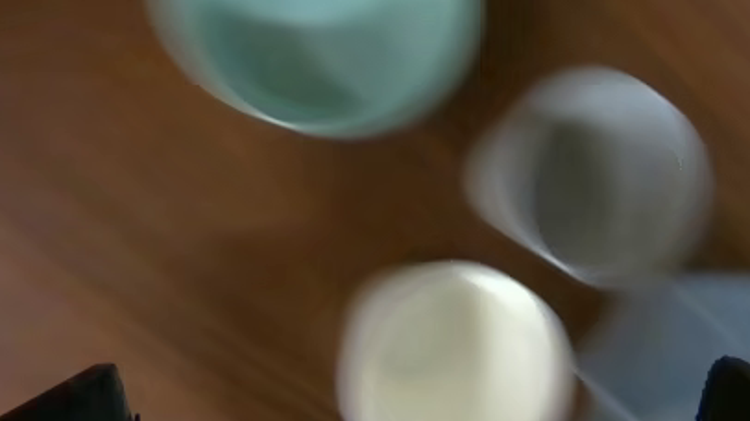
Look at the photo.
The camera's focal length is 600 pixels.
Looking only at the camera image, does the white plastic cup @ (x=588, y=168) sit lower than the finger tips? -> No.
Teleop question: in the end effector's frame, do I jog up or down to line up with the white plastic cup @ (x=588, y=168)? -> The gripper should go down.
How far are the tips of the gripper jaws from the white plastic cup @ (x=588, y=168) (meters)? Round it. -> 0.23 metres from the fingertips.
